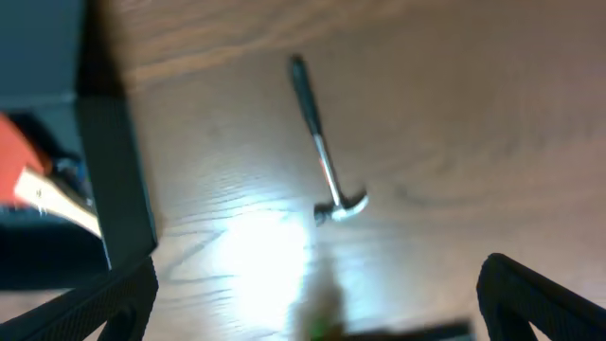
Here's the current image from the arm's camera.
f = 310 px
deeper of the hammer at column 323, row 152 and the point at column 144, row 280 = hammer at column 323, row 152
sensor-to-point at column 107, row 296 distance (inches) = 2.8
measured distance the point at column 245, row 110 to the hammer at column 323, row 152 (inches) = 3.8
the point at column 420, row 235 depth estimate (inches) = 14.4
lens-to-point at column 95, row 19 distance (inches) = 12.5
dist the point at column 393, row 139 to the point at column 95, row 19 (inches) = 13.4
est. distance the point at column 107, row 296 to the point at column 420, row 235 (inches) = 13.9
